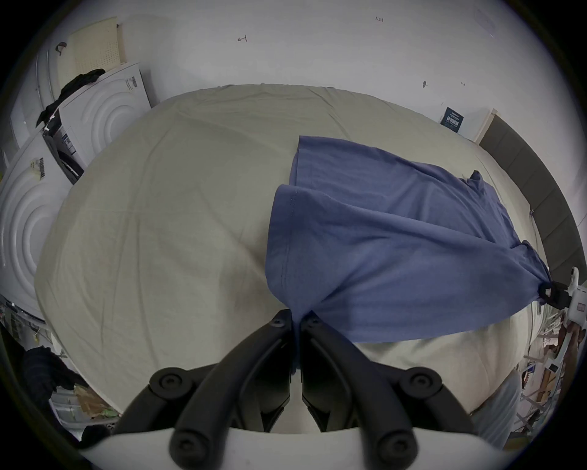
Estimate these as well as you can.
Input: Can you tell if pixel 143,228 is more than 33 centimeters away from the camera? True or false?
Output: False.
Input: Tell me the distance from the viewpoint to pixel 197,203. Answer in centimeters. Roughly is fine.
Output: Approximately 22 centimeters.
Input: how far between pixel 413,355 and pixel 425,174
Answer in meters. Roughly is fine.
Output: Approximately 0.33 meters.
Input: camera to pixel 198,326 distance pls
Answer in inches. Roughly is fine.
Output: Approximately 6 inches.
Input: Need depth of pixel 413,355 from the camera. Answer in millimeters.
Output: Approximately 130 millimeters.
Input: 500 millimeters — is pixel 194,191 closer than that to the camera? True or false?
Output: True.
